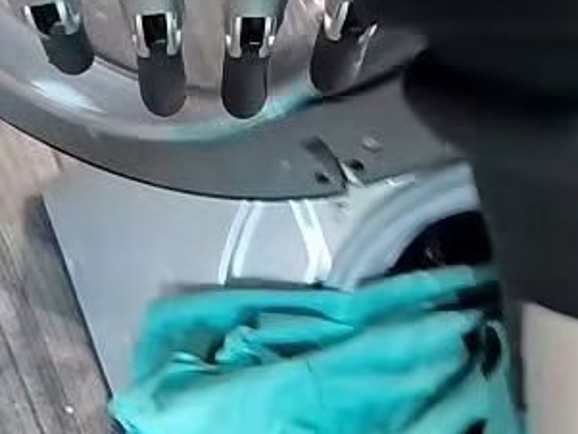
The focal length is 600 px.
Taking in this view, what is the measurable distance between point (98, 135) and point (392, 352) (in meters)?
0.273

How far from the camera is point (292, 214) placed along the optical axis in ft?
1.506

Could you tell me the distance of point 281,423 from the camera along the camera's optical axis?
0.469 meters

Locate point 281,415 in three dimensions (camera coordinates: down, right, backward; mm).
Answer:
(154, -7, -466)

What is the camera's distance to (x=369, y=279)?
0.458 meters

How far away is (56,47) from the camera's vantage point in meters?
0.150

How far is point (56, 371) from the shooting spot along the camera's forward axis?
21.87 inches

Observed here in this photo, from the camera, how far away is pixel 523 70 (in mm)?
71

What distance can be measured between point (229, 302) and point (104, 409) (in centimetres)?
21.5

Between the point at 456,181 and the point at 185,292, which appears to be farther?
the point at 185,292

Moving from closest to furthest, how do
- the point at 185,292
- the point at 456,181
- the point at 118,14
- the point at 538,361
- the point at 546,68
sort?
1. the point at 546,68
2. the point at 538,361
3. the point at 118,14
4. the point at 456,181
5. the point at 185,292

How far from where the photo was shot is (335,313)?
0.464 meters

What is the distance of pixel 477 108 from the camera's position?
0.255ft

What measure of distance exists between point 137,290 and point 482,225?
30.6 cm

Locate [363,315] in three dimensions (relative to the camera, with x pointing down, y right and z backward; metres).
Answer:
(0.075, 0.055, -0.464)

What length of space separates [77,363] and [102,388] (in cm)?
4.0

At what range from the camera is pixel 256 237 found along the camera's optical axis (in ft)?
1.548

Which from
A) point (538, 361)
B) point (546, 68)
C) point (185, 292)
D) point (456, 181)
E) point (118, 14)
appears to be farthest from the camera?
point (185, 292)

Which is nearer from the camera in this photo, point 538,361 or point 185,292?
point 538,361

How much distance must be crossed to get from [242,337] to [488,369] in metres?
0.182

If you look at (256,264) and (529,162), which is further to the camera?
(256,264)

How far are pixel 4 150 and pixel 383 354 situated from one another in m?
0.395

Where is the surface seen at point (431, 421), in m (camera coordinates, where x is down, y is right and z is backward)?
(0.151, 0.103, -0.460)
